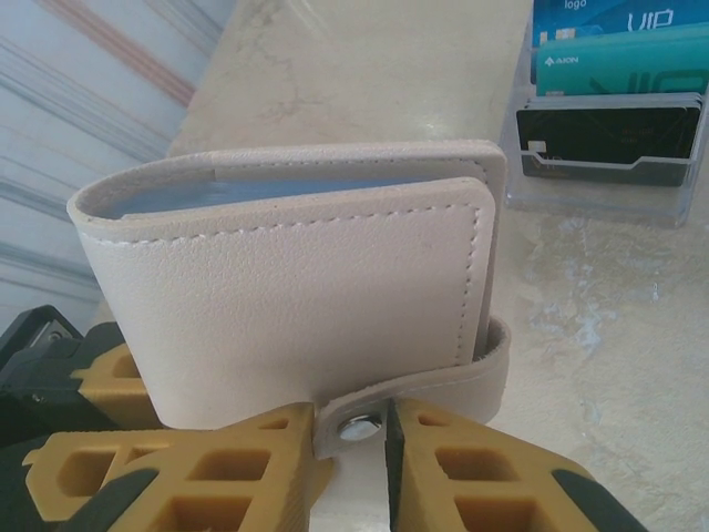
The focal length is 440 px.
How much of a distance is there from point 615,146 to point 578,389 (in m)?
0.143

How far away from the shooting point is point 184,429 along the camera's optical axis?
0.334 ft

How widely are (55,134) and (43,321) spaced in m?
0.498

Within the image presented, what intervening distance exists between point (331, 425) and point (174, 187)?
0.059 metres

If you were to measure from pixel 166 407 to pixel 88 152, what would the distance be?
0.589m

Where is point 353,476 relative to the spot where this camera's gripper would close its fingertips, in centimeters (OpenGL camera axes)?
(0.0, -2.1, -1.8)

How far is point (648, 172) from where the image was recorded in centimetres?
24.2

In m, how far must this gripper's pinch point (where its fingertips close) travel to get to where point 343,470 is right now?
0.025

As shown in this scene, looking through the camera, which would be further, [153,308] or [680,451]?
[680,451]

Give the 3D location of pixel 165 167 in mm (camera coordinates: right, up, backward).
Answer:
(-35, 18, -81)

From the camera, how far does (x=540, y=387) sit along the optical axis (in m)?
0.266

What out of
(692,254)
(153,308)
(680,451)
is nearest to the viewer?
(153,308)

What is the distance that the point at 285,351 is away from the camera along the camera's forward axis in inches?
3.27

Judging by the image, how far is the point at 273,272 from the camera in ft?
0.233

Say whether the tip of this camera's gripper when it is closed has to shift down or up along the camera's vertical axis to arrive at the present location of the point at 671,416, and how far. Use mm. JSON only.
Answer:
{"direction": "down", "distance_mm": 47}

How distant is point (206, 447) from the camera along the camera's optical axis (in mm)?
71

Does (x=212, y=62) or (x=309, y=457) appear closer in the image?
(x=309, y=457)

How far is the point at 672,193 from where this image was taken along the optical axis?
255 millimetres

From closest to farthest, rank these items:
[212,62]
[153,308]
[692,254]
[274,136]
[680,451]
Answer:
[153,308] → [680,451] → [692,254] → [274,136] → [212,62]

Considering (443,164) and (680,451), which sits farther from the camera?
(680,451)

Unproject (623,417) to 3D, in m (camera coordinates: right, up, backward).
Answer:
(0.151, -0.085, -0.240)

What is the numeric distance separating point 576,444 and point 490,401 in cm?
19.3

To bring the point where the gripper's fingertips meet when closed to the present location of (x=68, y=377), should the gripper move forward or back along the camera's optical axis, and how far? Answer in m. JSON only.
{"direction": "forward", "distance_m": 0.023}

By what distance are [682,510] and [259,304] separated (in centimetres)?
25.7

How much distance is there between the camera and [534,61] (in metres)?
0.275

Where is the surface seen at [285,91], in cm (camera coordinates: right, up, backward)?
(-7.5, 19.4, -49.0)

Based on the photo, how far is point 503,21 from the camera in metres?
0.362
